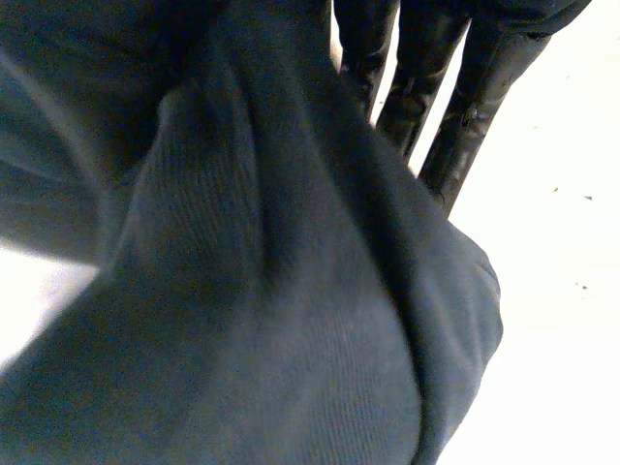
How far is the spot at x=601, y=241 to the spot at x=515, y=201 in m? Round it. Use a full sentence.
The distance of the spot at x=601, y=241 from the spot at x=515, y=201 is about 0.11 m.
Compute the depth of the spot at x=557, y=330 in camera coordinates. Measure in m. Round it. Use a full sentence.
The spot at x=557, y=330 sits 0.51 m from the camera.
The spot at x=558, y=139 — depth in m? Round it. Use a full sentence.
Along the camera's viewing axis, the spot at x=558, y=139 is 0.52 m out.
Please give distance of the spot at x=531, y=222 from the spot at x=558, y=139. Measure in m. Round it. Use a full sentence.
The Euclidean distance from the spot at x=531, y=222 to the spot at x=558, y=139 measures 0.12 m.
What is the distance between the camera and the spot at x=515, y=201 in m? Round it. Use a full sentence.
From the lens, the spot at x=515, y=201 is about 0.55 m away.
